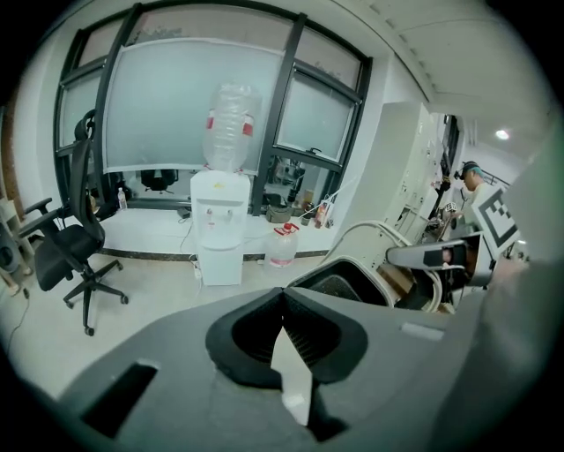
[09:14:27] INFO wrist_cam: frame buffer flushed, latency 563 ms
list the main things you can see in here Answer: office chair, water dispenser, windows, water jugs, a person, gripper
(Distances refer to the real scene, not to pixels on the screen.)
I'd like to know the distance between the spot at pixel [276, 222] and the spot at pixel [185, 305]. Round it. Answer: About 106 cm.
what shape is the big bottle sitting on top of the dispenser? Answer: it's roughly a cylinder.
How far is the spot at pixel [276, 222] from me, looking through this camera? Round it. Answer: About 133 cm.
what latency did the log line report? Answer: 563 ms
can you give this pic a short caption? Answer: gripper's view of an office room
